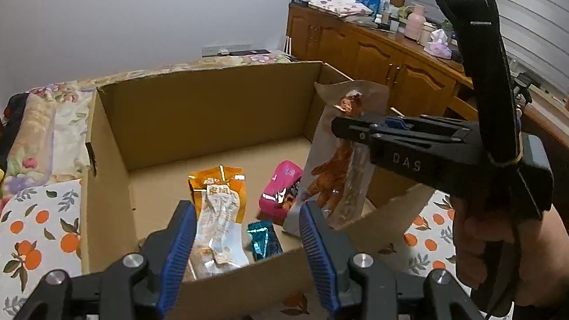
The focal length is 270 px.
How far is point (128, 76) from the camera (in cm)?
121.0
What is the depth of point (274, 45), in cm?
235.9
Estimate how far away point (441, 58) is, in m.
1.201
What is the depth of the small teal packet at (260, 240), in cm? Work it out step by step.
Real size ≈ 2.8 cm
Edges: (249, 244), (276, 235)
Size in the image = √((276 − 249)² + (244 − 235)²) = 28 px
Distance from the camera = focal length × real size ÷ size in the image = 270 × 2.8 ÷ 28 = 27.0 cm
